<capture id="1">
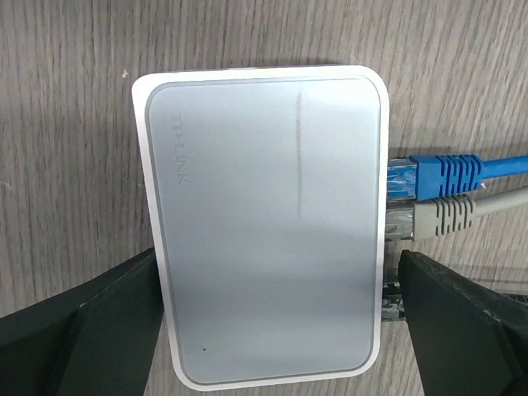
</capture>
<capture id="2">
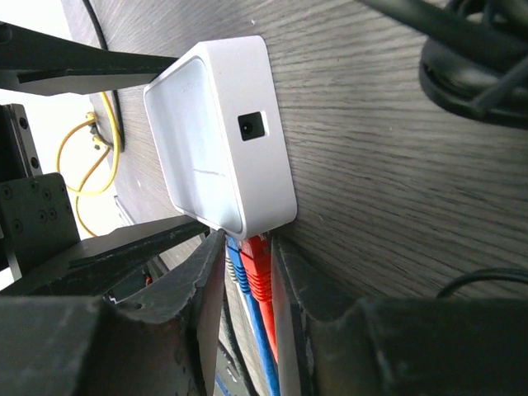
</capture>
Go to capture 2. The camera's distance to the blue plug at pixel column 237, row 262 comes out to 15.8 centimetres.
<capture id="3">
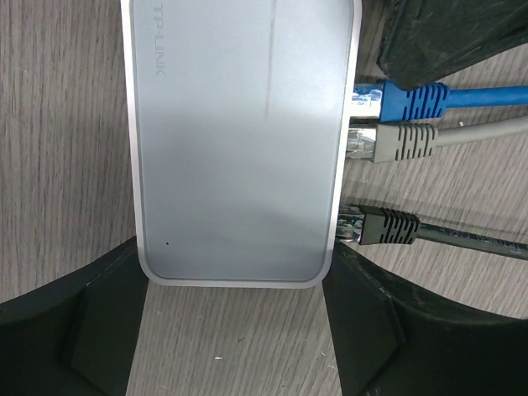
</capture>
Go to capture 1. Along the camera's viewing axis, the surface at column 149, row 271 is 13.0 centimetres out.
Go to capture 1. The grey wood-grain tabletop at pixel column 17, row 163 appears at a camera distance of 14.1 centimetres.
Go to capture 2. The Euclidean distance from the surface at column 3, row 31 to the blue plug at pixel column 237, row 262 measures 12.4 centimetres.
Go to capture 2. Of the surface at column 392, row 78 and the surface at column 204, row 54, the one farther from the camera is the surface at column 204, row 54.
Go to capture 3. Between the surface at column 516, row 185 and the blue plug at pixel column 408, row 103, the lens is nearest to the blue plug at pixel column 408, row 103.
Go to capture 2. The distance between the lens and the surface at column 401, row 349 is 3.1 centimetres.
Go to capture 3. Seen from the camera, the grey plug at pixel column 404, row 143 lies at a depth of 12.7 centimetres.
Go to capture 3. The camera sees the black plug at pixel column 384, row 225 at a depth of 13.7 centimetres.
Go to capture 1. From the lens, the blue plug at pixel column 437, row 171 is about 13.4 centimetres away.
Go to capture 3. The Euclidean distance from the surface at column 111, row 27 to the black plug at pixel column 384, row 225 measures 12.0 centimetres.
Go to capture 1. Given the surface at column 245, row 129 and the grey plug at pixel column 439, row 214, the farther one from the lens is the grey plug at pixel column 439, row 214.
